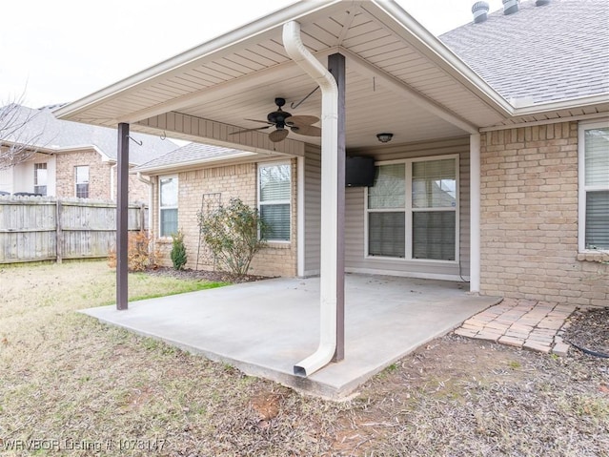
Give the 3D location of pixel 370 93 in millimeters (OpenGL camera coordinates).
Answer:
(759, 1551, -4657)

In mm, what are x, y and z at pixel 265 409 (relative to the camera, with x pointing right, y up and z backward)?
(-242, -1124, -2506)

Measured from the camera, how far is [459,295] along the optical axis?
569 cm

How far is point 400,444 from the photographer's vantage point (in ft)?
6.95

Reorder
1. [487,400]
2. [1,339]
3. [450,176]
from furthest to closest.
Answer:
[450,176] → [1,339] → [487,400]

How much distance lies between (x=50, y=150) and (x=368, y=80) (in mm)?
15341

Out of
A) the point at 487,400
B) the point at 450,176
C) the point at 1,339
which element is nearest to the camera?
the point at 487,400

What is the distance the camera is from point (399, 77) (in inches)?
146

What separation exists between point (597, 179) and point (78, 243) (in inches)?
464

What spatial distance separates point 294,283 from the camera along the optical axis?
6.97m

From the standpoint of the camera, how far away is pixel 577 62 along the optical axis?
536 centimetres

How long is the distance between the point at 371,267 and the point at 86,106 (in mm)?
5622

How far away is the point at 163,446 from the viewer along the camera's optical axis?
2.17 m

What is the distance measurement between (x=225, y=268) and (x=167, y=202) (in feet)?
9.26

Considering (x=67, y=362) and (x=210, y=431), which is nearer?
(x=210, y=431)

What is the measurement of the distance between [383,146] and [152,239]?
248 inches

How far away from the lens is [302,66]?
2.74m

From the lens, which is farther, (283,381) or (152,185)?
(152,185)

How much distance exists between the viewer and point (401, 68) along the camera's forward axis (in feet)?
11.4

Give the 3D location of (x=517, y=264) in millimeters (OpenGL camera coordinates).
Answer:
(2850, -485, -5413)

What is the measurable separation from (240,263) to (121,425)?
18.8 feet

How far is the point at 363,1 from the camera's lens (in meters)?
2.41

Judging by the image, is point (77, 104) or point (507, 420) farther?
point (77, 104)
